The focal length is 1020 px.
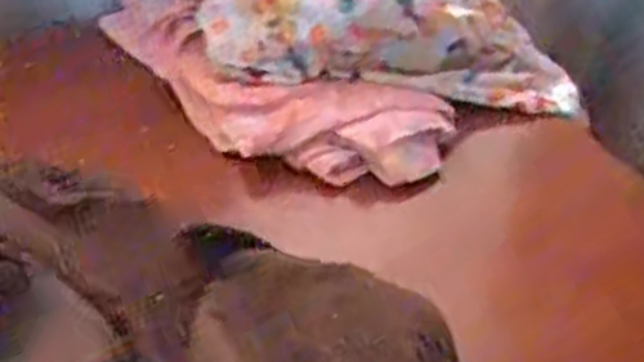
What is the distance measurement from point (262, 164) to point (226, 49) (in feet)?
0.319

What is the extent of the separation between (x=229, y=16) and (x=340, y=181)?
0.145 m

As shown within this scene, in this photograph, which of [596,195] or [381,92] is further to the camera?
[596,195]

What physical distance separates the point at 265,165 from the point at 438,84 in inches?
5.39

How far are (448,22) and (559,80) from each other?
117mm

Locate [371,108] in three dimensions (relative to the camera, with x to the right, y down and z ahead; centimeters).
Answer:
(3.2, -4.7, 65.8)

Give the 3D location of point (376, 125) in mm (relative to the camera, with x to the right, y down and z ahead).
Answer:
(35, -35, 650)

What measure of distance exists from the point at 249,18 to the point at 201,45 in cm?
4.6

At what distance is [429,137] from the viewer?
647 millimetres

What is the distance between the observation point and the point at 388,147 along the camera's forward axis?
64.0 cm

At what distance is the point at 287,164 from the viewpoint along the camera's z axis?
25.34 inches

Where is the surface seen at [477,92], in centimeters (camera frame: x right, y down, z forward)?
(10.5, -6.0, 69.4)

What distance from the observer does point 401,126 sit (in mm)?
651

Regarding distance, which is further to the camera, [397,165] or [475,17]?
[475,17]

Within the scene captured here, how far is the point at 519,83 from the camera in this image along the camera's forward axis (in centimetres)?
71.9

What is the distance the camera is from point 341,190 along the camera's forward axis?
64.4 centimetres

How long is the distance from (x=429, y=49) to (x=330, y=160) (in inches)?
4.81

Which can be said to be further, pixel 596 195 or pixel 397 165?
pixel 596 195

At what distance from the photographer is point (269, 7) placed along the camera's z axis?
67.2 cm

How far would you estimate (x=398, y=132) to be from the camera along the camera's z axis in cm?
64.9

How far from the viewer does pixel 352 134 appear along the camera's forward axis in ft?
2.108
